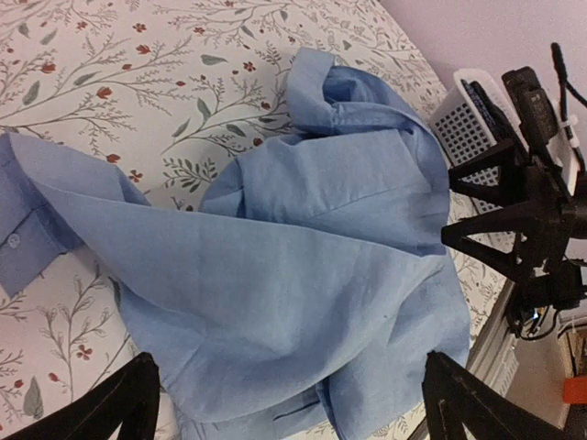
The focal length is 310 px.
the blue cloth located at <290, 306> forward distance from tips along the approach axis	75 millimeters
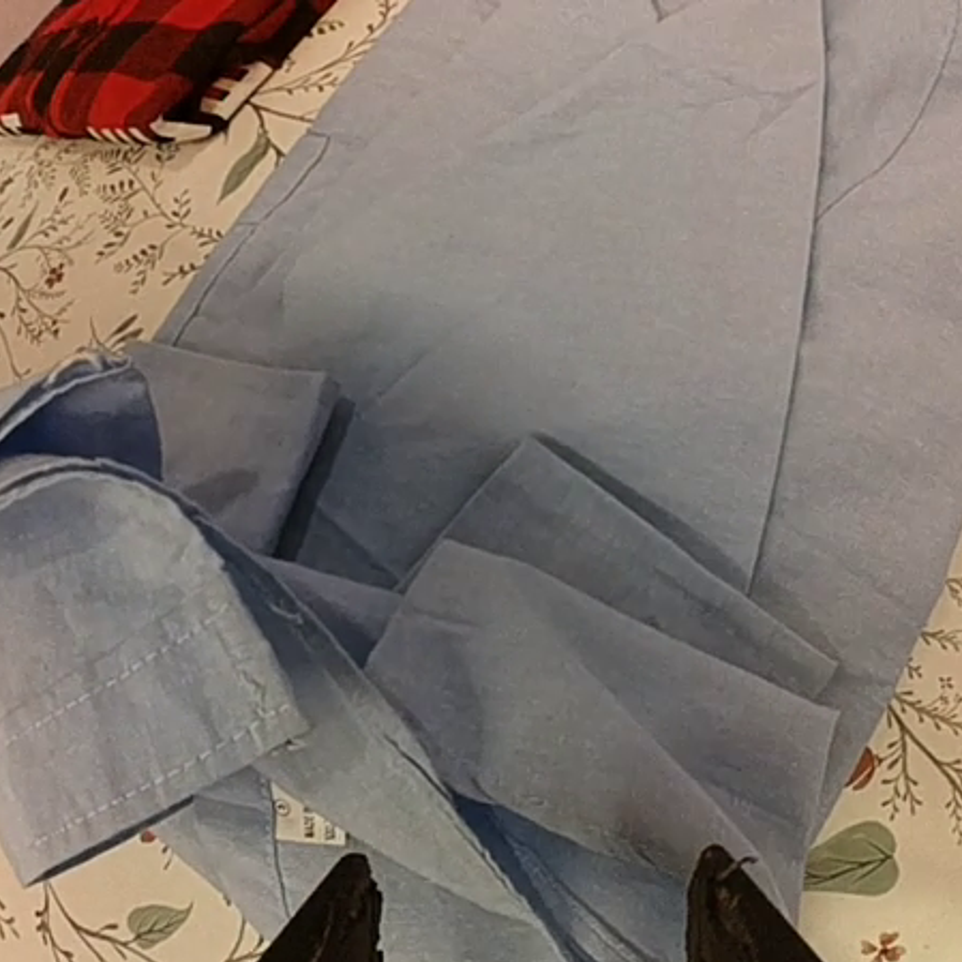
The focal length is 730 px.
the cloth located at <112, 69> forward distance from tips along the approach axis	282 millimeters
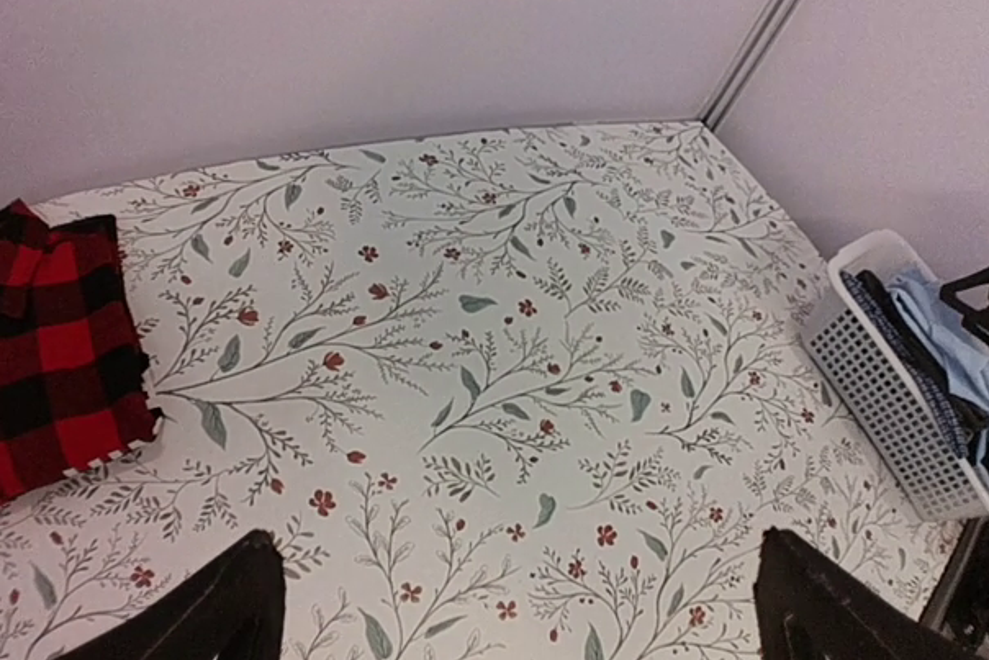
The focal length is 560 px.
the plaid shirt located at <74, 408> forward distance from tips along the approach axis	138 millimeters
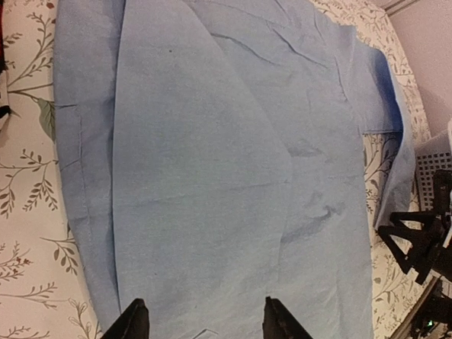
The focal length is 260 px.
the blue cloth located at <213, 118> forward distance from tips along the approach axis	155 millimeters
